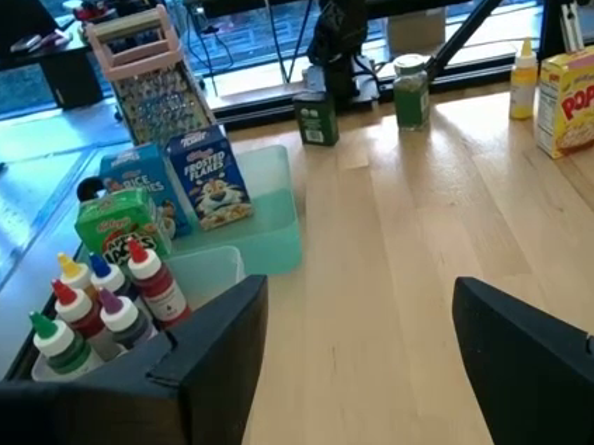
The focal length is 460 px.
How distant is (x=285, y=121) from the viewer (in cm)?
82.1

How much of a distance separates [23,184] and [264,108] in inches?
95.96

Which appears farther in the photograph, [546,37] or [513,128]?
[546,37]

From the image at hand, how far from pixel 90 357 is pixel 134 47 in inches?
17.14

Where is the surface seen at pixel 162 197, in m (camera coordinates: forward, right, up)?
(0.576, -0.168, 0.032)

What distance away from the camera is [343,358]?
0.422m

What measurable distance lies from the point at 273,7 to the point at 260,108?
1.505ft

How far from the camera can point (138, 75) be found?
0.633m

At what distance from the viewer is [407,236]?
0.526m

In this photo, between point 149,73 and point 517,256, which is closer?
point 517,256

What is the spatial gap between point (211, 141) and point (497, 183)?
0.361 metres

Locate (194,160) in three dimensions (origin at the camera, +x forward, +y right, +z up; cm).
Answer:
(55.3, -12.3, 7.5)

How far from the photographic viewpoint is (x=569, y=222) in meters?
0.487

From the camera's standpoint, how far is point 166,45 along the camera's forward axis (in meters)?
0.636

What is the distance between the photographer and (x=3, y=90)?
3.512 metres

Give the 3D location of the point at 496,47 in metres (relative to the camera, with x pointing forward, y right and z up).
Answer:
(0.837, 0.379, 0.333)

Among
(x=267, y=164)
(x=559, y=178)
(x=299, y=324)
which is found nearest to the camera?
(x=299, y=324)

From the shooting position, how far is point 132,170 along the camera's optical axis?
54.9cm

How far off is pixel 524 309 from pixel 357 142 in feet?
2.128

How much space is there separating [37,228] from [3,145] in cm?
132.3

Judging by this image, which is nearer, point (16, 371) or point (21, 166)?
point (16, 371)

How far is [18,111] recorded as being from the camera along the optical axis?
3.618m

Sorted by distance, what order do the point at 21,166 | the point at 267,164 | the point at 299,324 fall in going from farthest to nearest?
the point at 21,166
the point at 267,164
the point at 299,324
